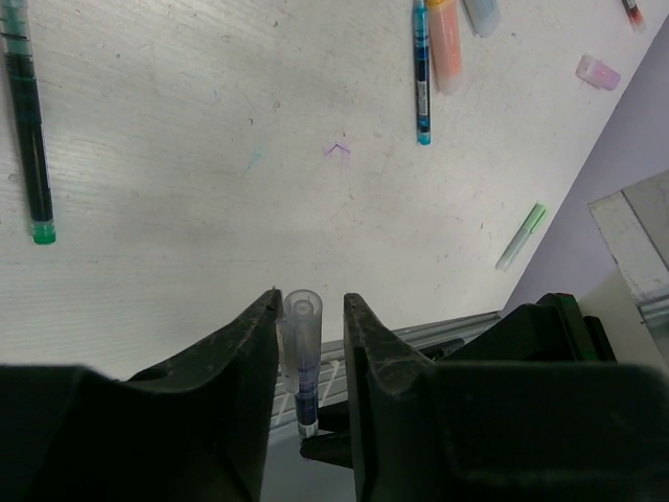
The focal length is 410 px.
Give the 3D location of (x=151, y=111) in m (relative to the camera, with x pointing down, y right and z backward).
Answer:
(-0.074, -0.090, -0.209)

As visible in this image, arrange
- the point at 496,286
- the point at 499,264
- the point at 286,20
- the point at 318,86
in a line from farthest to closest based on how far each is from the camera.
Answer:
the point at 496,286 → the point at 499,264 → the point at 318,86 → the point at 286,20

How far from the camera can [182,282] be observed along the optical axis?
0.273m

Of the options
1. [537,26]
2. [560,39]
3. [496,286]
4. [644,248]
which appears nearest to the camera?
[644,248]

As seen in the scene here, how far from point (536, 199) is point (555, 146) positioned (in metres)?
0.084

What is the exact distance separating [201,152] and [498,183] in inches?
15.79

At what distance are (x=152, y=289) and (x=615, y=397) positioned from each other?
0.868 ft

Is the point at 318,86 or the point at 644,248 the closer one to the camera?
the point at 644,248

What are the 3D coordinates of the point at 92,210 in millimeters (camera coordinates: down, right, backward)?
(-23, -123, -213)

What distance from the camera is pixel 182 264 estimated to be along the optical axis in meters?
0.266

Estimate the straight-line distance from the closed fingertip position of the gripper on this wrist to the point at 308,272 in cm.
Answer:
20.6

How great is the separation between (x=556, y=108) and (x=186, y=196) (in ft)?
1.632

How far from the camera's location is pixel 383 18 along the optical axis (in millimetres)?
277

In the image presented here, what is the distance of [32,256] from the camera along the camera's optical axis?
0.674 feet

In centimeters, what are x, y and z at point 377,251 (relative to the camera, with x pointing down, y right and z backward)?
(-0.3, 5.1, -41.0)

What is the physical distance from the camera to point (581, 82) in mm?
535

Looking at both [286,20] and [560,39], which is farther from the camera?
[560,39]

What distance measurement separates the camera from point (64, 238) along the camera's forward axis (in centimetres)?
21.1

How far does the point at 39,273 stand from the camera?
0.211 meters

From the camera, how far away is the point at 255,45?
0.751 feet

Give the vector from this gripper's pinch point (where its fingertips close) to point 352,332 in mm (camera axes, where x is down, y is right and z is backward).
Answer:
(3, 12, 46)

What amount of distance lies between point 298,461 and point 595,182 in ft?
2.233

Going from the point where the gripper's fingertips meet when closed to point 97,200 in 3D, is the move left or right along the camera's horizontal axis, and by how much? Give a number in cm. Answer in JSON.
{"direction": "left", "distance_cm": 11.4}

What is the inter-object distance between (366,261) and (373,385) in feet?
1.117

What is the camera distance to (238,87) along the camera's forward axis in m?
0.234

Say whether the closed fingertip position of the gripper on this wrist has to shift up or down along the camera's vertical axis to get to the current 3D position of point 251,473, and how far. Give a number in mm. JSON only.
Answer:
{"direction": "down", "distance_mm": 32}

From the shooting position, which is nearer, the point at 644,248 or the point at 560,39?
the point at 644,248
